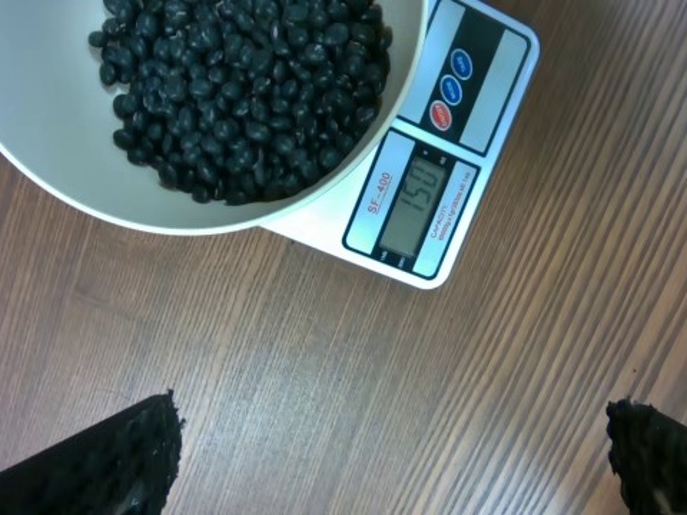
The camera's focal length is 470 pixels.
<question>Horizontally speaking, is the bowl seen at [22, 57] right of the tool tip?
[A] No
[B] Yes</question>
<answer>[A] No</answer>
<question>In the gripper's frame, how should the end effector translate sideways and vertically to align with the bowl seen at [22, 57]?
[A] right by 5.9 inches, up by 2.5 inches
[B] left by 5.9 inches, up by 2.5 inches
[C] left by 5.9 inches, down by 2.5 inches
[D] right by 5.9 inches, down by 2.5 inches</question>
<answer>[B] left by 5.9 inches, up by 2.5 inches</answer>
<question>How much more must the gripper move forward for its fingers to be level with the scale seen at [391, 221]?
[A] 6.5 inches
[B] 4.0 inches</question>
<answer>[A] 6.5 inches</answer>
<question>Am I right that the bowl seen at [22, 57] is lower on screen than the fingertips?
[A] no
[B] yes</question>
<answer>[A] no</answer>
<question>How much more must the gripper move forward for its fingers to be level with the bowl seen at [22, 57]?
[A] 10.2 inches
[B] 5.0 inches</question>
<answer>[B] 5.0 inches</answer>
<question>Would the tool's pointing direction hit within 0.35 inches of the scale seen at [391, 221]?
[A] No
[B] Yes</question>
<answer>[A] No</answer>
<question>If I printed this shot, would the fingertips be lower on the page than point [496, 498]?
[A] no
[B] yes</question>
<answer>[A] no</answer>
